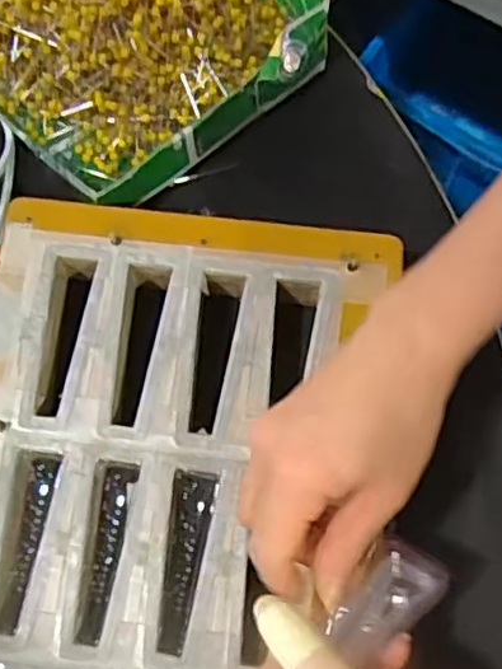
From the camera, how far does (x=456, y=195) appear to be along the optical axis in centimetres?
76.6

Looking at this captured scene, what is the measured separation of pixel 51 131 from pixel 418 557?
13.28 inches

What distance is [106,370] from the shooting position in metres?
0.413

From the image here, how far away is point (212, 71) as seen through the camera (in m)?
0.490

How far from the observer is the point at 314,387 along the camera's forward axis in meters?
0.324

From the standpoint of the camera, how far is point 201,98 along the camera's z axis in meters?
0.490

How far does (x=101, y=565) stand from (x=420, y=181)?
303mm

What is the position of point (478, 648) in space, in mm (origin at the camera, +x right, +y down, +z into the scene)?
(121, 167, 397)

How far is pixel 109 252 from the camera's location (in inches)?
16.99

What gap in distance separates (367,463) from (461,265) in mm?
96

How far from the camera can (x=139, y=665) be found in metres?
0.361

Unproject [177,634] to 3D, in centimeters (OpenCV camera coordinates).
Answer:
(-3.6, 14.8, 36.8)

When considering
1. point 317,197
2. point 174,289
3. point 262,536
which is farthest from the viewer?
point 317,197

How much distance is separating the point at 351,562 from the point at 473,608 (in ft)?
0.411

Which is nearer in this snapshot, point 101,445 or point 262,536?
point 262,536

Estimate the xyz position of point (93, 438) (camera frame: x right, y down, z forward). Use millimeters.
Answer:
(-82, 54, 398)

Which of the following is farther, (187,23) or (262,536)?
(187,23)

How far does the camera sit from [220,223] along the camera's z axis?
43.5cm

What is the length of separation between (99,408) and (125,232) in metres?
0.101

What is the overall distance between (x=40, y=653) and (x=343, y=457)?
0.186m

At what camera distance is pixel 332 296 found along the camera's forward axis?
42.4cm

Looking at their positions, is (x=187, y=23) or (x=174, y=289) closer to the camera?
(x=174, y=289)

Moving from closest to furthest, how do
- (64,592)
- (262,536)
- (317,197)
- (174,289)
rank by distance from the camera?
(262,536)
(64,592)
(174,289)
(317,197)
